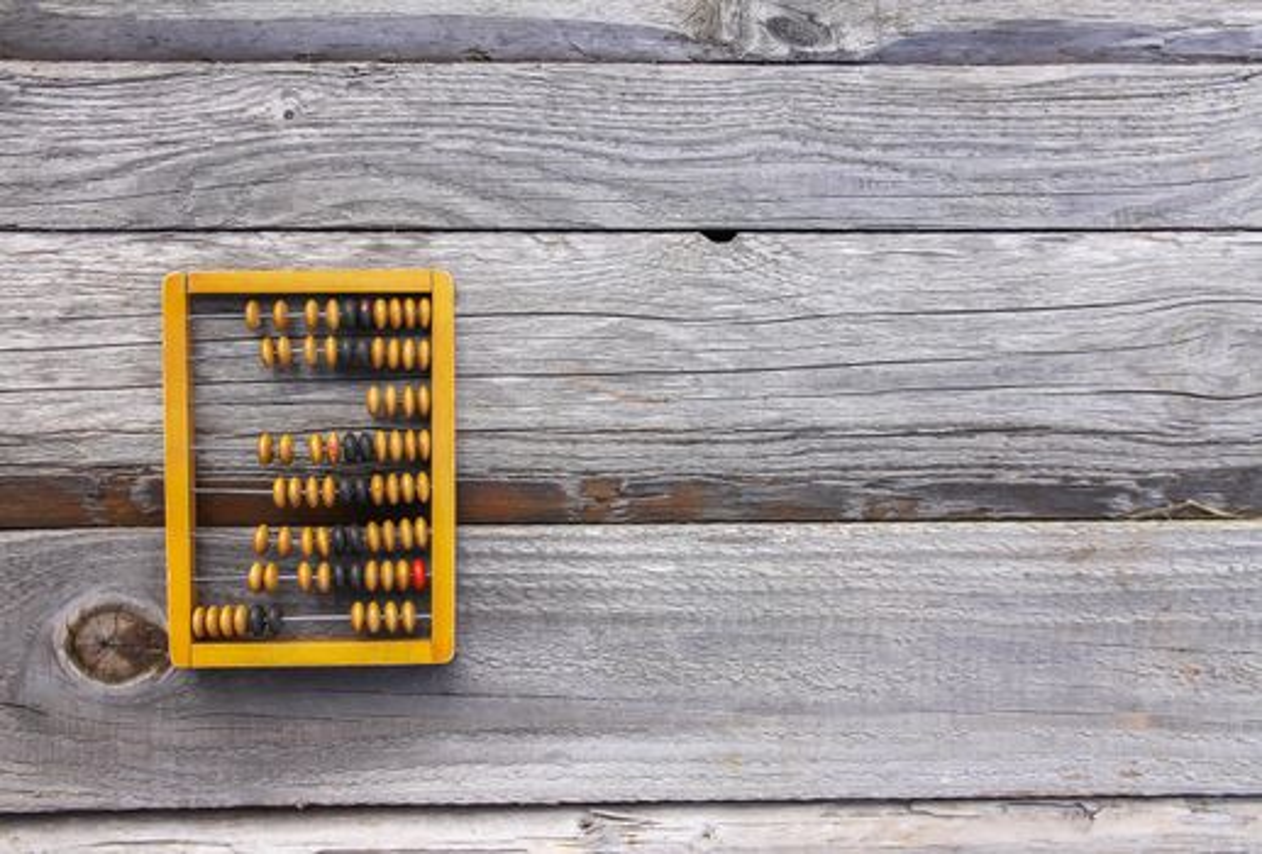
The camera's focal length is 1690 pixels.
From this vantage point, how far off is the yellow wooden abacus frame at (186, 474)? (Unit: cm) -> 86.4 centimetres
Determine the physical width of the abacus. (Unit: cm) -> 14.5 centimetres
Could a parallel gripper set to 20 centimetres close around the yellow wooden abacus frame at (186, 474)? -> yes
